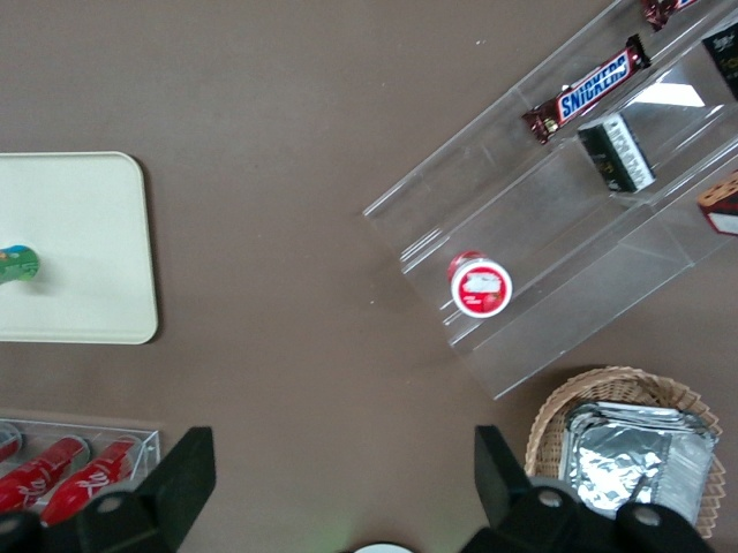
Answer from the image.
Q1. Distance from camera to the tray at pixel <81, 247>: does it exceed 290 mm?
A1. Yes

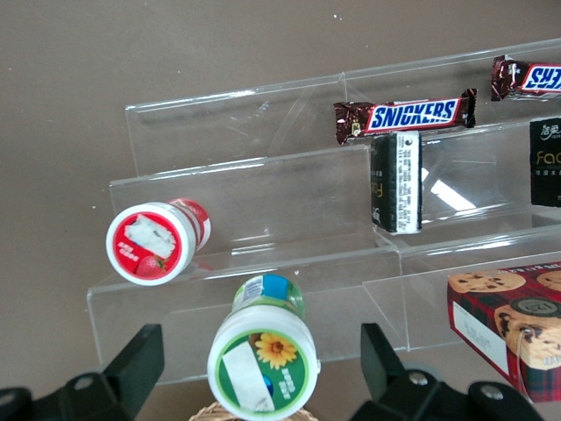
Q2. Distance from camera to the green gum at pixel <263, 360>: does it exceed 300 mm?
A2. No

